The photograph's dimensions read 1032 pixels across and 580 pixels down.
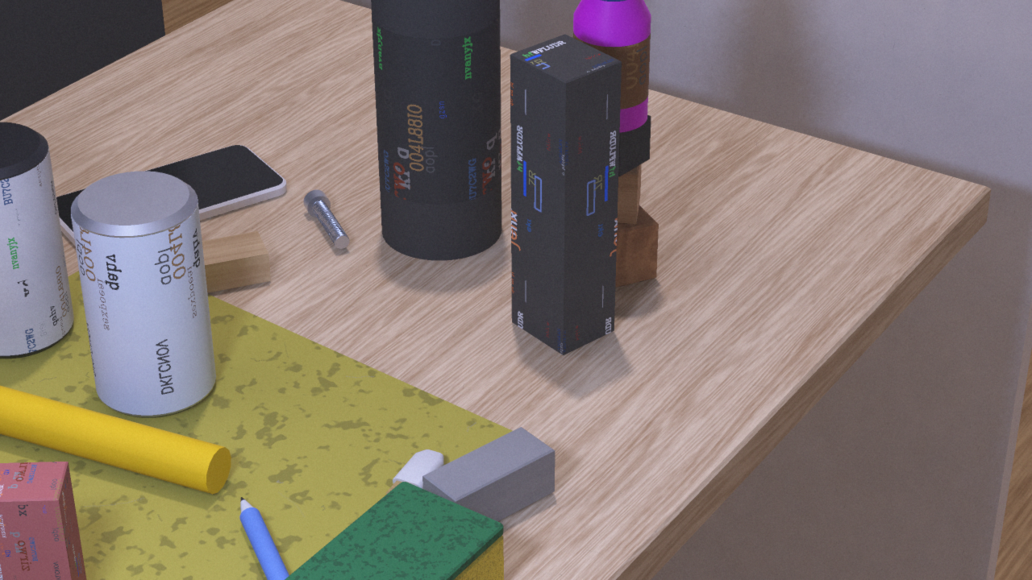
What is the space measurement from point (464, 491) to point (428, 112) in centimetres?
27.8

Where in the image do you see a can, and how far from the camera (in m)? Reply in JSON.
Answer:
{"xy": [144, 292], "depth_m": 1.032}

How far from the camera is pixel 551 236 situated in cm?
109.7

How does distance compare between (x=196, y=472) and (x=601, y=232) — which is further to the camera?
(x=601, y=232)

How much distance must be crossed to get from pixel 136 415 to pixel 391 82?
9.82 inches

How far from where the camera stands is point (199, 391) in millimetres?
1082

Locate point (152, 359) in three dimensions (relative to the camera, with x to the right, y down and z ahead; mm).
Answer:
(-194, 37, 1055)

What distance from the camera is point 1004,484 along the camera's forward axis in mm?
1524

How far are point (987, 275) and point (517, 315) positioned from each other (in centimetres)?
44.6

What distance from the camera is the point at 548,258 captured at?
1.107 meters

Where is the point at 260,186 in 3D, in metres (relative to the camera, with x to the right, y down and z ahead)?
(-0.166, -0.067, 1.283)

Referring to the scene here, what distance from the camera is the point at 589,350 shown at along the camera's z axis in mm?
1135

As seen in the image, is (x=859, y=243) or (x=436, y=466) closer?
(x=436, y=466)

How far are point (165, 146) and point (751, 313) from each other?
433 mm

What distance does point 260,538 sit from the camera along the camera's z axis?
3.203 feet

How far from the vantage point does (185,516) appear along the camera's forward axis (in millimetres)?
1007

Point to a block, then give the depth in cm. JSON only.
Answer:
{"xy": [497, 475], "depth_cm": 98.9}

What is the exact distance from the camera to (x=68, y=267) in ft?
3.984

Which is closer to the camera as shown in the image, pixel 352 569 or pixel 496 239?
pixel 352 569
